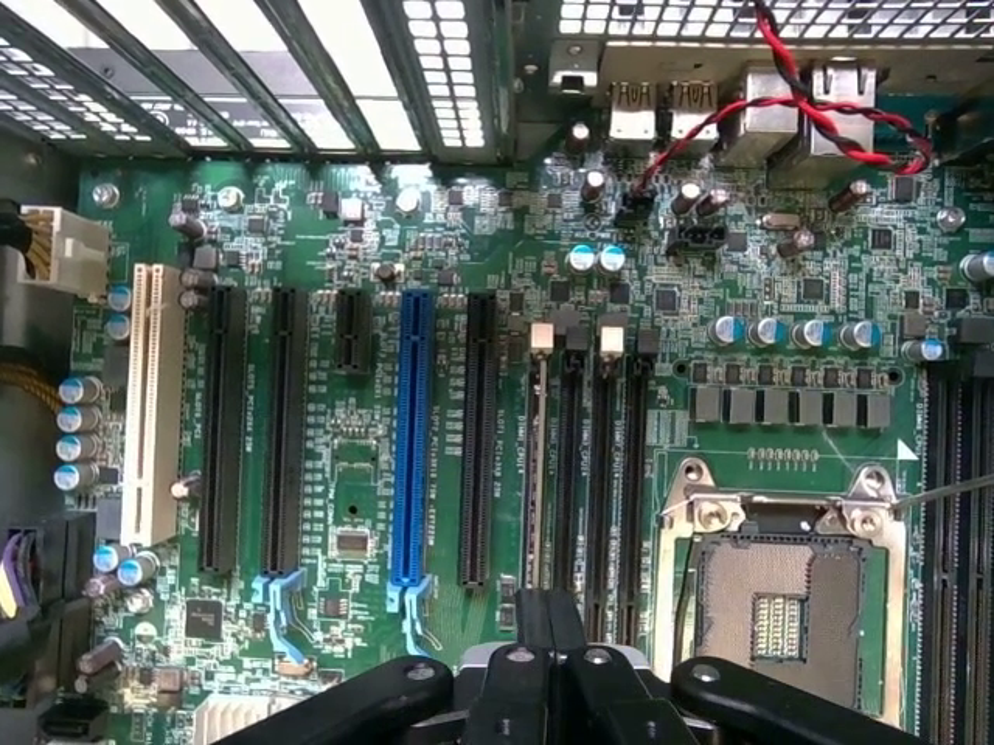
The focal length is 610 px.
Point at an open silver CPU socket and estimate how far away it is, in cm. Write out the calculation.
Location: (777, 598)
Edges: (657, 585), (902, 594)
Size in pixels = sqrt((902 - 657)**2 + (594 - 585)**2) = 245 px
Actual size ~ 7.6 cm
Distance from the camera = focal length * actual size / size in pixels = 610 * 7.6 / 245 = 18.9 cm
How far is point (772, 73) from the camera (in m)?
0.165
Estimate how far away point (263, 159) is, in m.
0.201
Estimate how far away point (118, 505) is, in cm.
19.6
